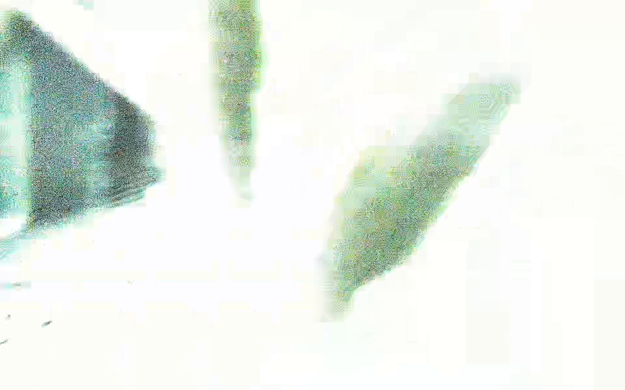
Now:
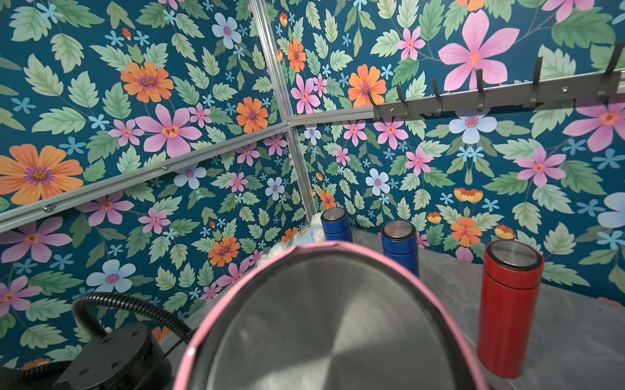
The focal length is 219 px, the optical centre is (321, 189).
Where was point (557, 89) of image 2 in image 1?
out of view
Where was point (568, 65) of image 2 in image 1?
out of view
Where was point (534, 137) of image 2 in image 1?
out of view
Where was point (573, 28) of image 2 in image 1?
out of view
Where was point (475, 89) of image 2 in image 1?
out of view
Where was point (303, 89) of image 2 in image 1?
out of view
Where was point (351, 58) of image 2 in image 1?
out of view
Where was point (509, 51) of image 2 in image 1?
out of view
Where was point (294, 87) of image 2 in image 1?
out of view
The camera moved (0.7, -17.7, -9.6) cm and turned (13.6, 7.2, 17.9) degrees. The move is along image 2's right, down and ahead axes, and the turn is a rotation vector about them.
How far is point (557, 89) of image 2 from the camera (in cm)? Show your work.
Match in image 1: out of view, so can't triangulate
Estimated depth: about 35.0 cm
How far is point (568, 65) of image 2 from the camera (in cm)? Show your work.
Match in image 1: out of view, so can't triangulate
Estimated depth: about 34.9 cm
